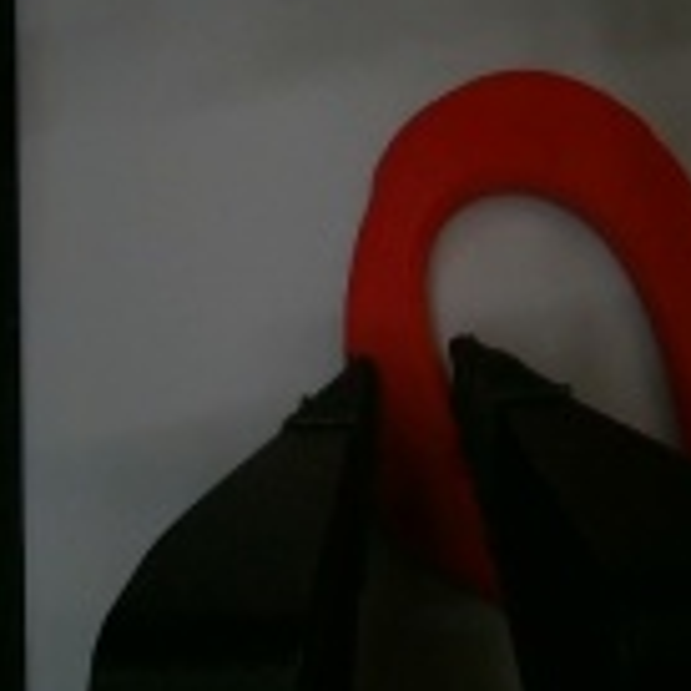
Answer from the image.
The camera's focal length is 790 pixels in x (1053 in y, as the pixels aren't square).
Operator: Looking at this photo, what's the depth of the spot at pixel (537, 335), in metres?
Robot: Close to 0.142 meters.
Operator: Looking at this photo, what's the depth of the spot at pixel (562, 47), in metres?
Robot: Close to 0.152 meters.
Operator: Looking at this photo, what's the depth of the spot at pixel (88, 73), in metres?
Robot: Close to 0.167 meters.
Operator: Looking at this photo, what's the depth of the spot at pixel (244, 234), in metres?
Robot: Close to 0.158 meters.
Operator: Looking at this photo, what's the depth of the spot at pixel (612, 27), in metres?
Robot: Close to 0.151 meters.
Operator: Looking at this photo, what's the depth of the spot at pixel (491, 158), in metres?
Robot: Close to 0.142 meters.
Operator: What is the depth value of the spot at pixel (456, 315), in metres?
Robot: Somewhere near 0.144 meters.
